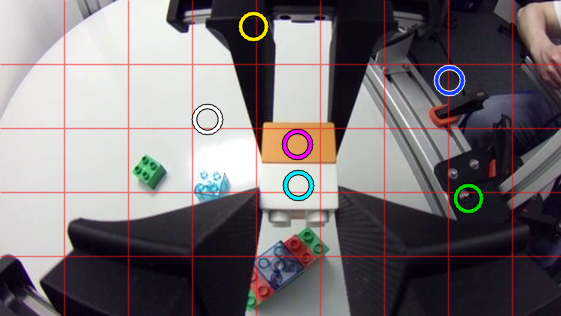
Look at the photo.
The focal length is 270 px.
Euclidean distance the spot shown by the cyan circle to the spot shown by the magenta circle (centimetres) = 1.8
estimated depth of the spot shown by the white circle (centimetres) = 36.4
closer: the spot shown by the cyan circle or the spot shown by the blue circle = spot shown by the cyan circle
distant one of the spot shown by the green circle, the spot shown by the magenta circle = spot shown by the green circle
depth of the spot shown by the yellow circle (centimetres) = 11.5
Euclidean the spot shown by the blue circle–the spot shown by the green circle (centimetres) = 153.2
